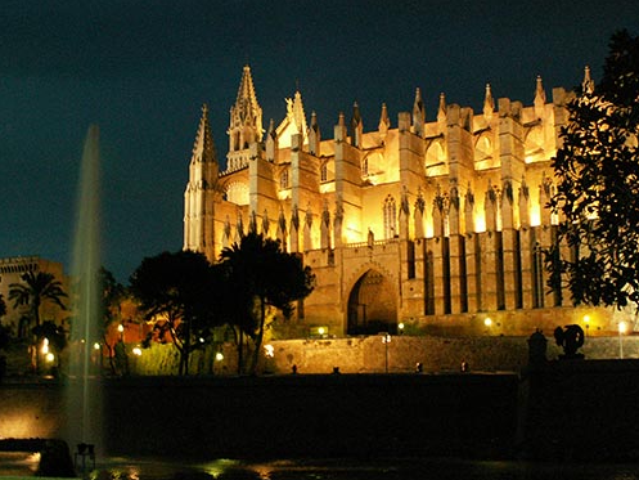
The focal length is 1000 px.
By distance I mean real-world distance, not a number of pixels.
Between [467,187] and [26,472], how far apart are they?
41.0m

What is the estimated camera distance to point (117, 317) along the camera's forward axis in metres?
61.8

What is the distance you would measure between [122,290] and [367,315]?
15.1 metres

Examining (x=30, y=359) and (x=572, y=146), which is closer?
(x=572, y=146)

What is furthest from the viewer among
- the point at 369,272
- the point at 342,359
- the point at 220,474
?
the point at 369,272

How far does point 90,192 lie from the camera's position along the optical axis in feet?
105

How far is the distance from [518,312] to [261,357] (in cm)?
1411

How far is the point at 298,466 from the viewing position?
2960 cm

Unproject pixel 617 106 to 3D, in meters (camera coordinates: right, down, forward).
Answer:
(5.24, -2.35, 17.72)

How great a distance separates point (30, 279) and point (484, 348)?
94.9ft

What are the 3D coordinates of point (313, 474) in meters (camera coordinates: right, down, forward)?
(-0.17, 6.09, 26.06)

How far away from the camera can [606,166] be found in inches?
699

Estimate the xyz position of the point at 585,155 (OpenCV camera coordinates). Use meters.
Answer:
(5.23, -1.67, 19.81)

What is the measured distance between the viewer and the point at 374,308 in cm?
6150

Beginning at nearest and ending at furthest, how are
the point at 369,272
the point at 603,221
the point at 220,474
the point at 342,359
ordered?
the point at 603,221, the point at 220,474, the point at 342,359, the point at 369,272

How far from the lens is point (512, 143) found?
59.4m

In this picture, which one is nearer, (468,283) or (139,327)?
(468,283)

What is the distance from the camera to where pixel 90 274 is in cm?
3305

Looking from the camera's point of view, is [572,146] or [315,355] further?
[315,355]

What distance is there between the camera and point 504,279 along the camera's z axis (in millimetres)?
55474

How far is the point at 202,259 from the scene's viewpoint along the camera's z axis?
179 feet

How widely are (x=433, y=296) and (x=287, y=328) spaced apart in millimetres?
9650

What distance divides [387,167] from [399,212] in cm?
767
